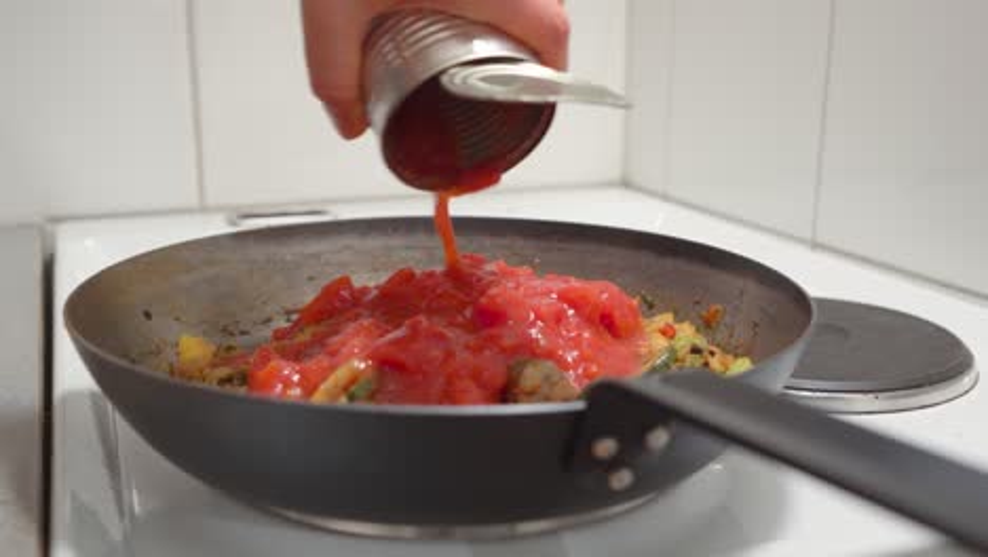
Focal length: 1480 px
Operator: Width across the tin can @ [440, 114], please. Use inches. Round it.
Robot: 3
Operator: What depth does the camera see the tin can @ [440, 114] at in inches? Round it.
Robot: 25
